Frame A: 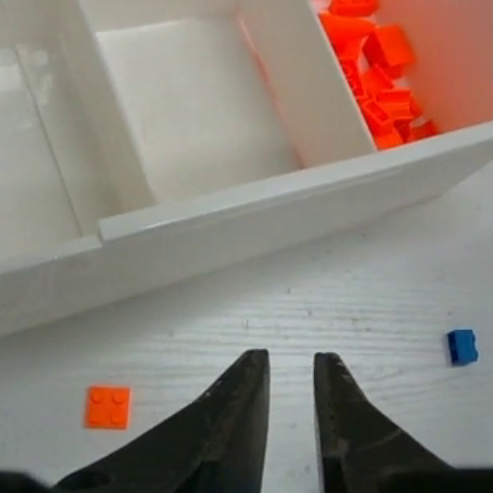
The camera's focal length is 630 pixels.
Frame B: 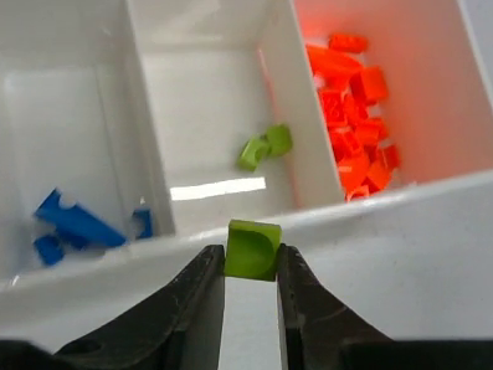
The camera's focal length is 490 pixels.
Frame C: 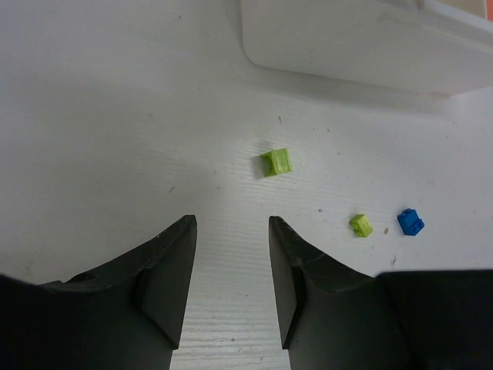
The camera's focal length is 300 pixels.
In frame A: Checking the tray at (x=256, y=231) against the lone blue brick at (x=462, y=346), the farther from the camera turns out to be the lone blue brick.
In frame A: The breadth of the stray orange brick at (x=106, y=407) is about 1.7cm.
